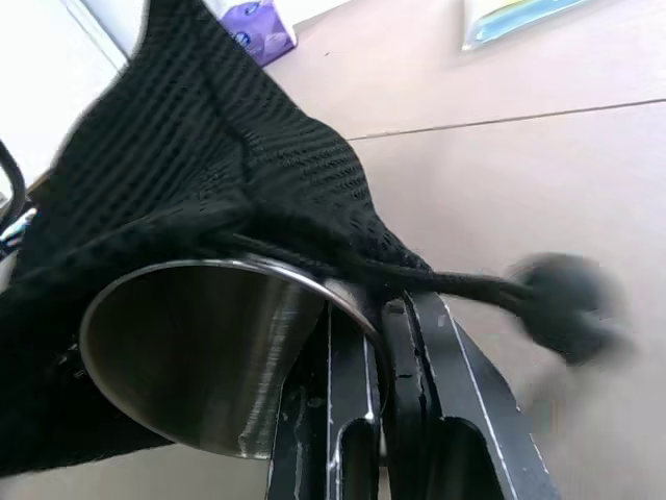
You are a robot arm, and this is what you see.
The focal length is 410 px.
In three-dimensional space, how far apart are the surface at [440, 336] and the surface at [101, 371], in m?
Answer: Approximately 0.07 metres.
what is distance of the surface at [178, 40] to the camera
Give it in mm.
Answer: Approximately 89 millimetres.
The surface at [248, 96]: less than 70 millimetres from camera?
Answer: No.
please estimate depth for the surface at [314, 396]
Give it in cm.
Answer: Approximately 6 centimetres.
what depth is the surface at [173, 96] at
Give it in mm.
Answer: Approximately 90 millimetres.
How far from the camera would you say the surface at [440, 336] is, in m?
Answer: Approximately 0.07 metres.
